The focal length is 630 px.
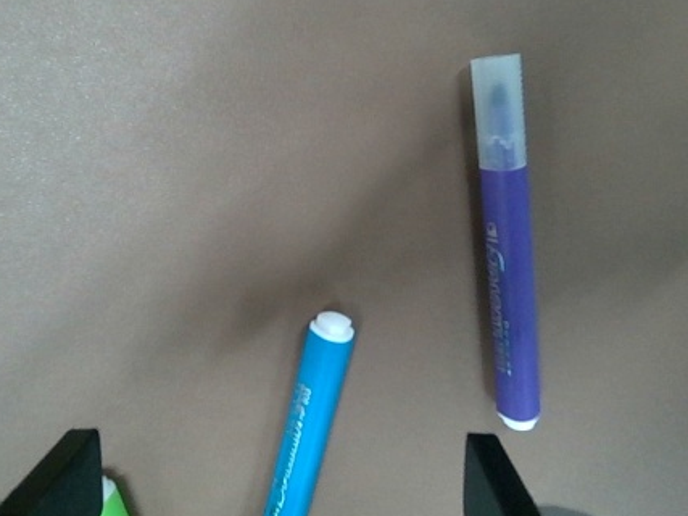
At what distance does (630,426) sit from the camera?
0.818 feet

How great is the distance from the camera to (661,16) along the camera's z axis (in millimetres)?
202

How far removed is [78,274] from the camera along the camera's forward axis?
0.673 feet

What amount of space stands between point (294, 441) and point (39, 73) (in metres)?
0.15

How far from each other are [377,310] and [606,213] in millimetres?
88

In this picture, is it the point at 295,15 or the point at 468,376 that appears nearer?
the point at 295,15

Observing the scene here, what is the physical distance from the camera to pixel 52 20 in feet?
0.59

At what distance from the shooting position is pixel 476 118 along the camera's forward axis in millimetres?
200

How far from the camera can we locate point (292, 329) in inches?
8.67

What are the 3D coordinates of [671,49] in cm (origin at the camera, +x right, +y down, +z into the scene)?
(11.0, -7.0, 20.6)

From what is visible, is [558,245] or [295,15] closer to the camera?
[295,15]

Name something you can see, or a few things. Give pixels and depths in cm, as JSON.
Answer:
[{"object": "purple marker", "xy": [511, 266], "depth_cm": 20.8}, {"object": "blue marker", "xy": [300, 452], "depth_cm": 22.4}]

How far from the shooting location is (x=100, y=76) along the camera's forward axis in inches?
7.37

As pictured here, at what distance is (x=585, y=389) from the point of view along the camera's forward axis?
0.792ft

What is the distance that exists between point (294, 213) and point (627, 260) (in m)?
0.12

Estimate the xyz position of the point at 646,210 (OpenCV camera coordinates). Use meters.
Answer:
(0.108, -0.017, 0.222)

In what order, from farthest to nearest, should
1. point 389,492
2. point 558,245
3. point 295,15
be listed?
point 389,492 > point 558,245 > point 295,15

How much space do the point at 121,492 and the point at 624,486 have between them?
0.644 feet
